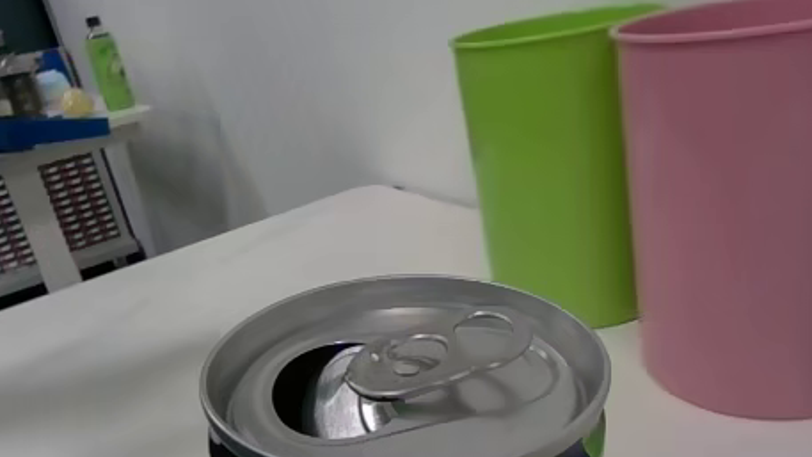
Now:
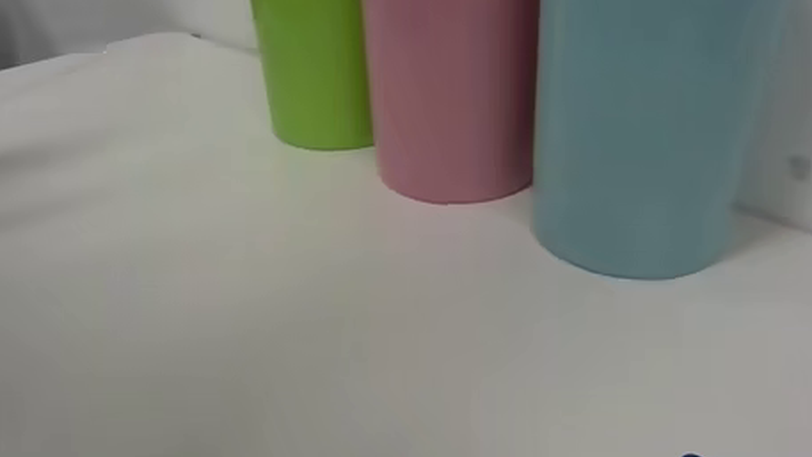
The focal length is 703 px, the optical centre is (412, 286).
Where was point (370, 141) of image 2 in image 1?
[631, 316]
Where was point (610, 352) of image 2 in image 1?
out of view
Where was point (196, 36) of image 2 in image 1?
[398, 188]
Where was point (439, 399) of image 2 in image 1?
out of view
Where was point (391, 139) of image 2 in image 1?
[674, 325]
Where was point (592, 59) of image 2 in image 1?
out of view
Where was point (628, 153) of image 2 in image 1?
out of view
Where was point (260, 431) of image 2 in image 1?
out of view
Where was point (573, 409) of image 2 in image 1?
out of view
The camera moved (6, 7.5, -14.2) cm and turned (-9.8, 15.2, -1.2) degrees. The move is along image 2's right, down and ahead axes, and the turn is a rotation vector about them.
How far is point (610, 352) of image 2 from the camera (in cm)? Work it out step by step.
Same point in image 1: out of view, so can't triangulate
Depth ≈ 43.1 cm
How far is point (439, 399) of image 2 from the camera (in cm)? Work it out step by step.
Same point in image 1: out of view, so can't triangulate
Depth ≈ 40.1 cm
